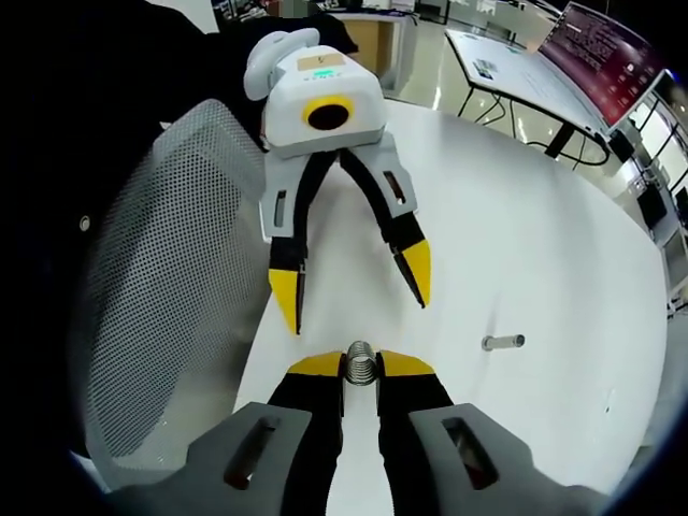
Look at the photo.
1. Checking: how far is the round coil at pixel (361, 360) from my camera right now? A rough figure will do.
about 112 millimetres
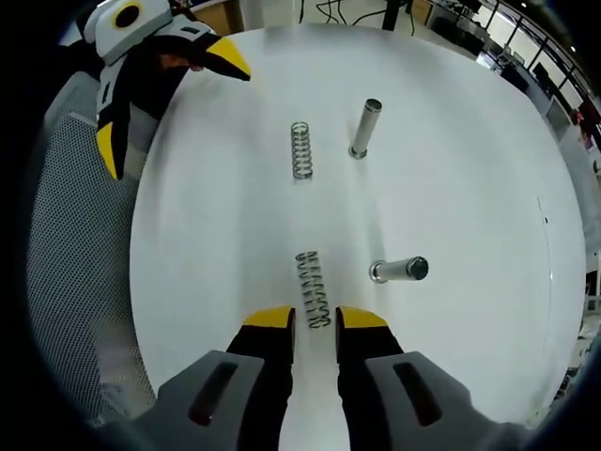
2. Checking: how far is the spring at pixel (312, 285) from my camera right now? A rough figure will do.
about 131 millimetres
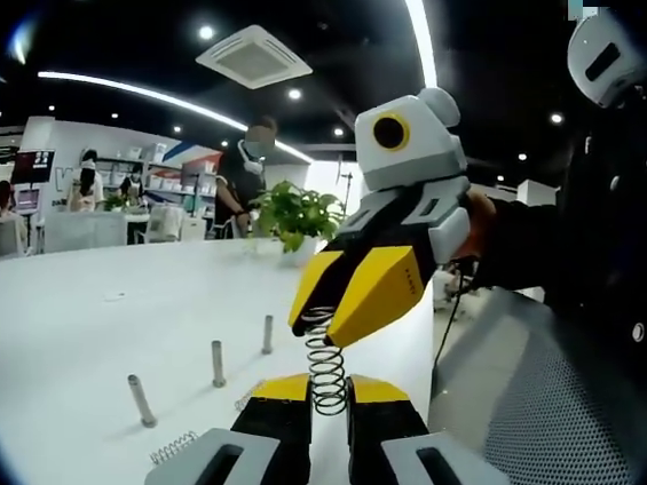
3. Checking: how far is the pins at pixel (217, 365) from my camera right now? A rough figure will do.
about 222 millimetres
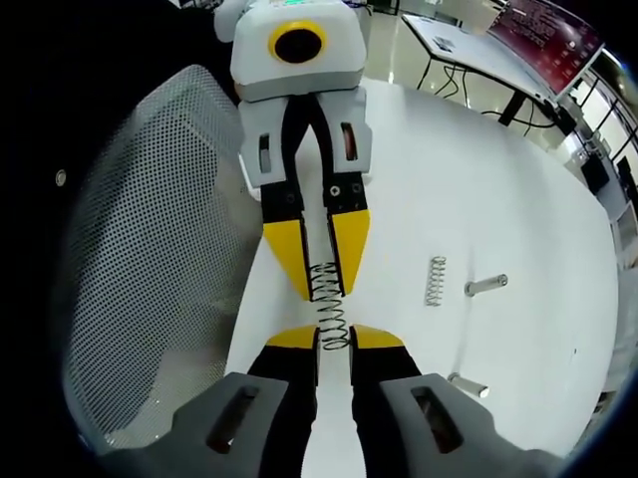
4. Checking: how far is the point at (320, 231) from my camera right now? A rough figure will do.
about 219 millimetres
